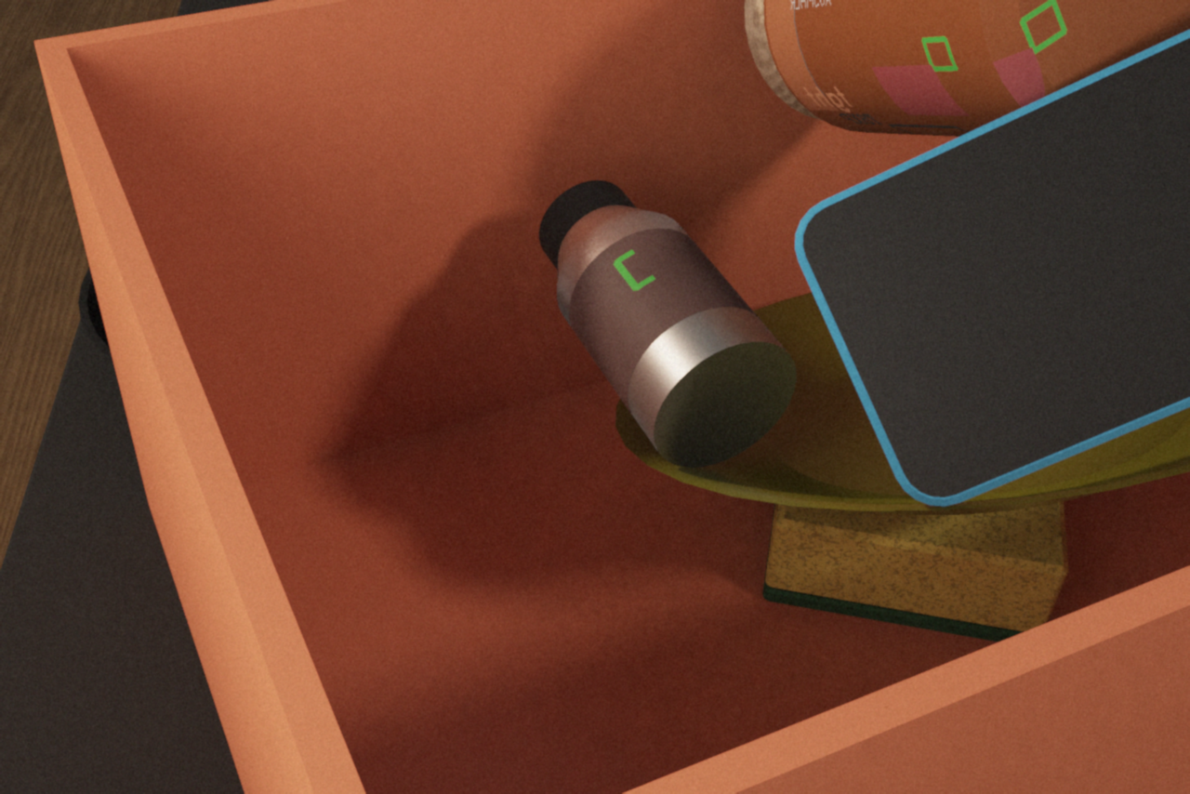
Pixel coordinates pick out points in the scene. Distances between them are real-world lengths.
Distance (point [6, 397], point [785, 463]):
1.416 m
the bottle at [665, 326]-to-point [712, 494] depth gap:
0.118 m
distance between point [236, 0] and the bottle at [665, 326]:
0.464 m
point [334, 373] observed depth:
0.459 m
